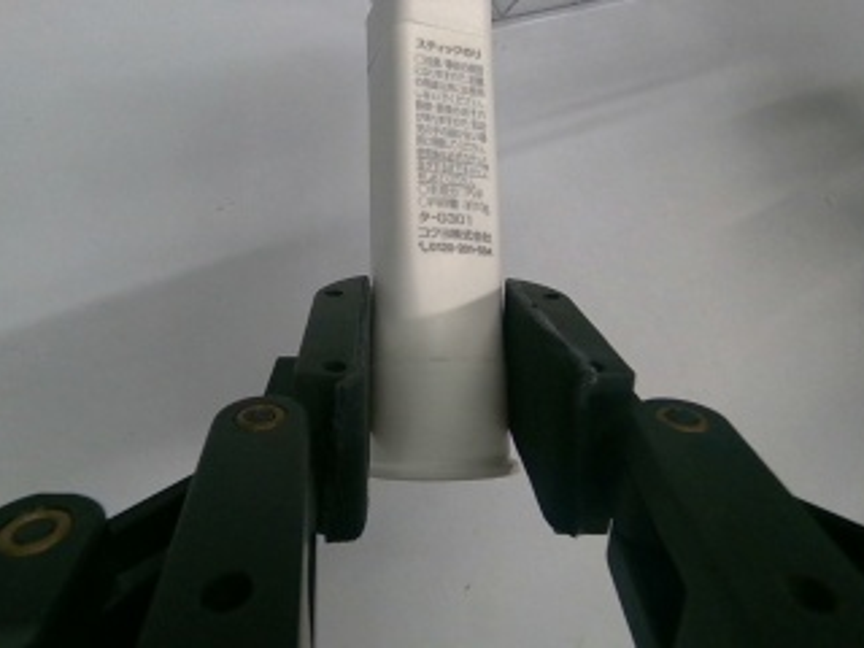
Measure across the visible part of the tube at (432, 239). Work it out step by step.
True span: about 2.2 cm
Edges: (372, 240), (499, 239)
Span in the image = sqrt((499 - 372)^2 + (240 - 239)^2) = 127 px
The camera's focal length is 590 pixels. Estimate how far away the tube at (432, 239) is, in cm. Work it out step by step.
Distance = focal length * true span / span in the image = 590 * 2.2 / 127 = 10.2 cm
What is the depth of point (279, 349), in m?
0.153
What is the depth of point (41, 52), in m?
0.141
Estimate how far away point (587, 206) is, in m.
0.202
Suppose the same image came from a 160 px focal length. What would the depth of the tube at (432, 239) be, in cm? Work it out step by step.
Distance = focal length * true span / span in the image = 160 * 2.2 / 127 = 2.8 cm
